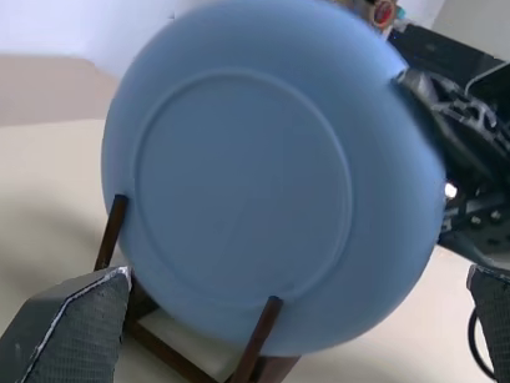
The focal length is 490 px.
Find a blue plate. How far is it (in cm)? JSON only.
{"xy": [236, 216], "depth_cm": 24.5}
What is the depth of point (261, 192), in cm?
23.5
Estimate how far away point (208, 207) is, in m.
0.25
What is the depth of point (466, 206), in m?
0.24
